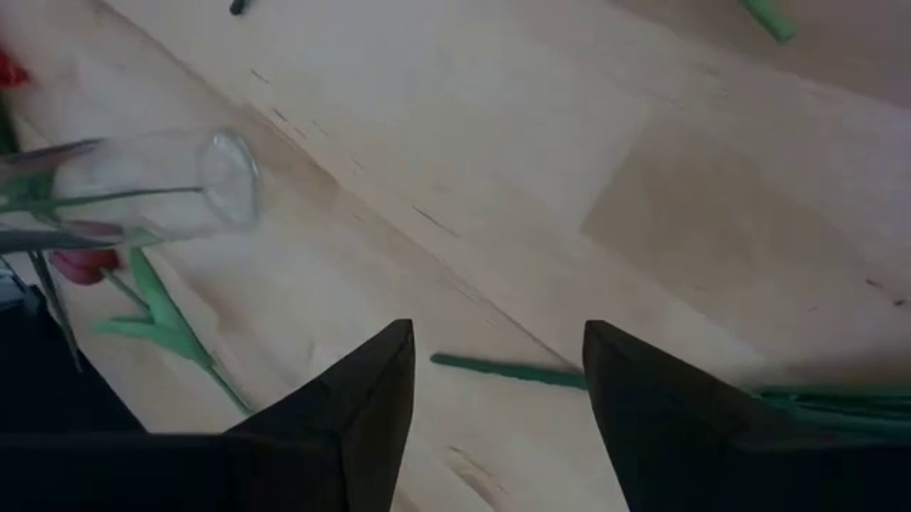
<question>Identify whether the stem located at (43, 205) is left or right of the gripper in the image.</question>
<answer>left</answer>
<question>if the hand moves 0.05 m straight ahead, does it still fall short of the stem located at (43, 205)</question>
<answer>yes</answer>
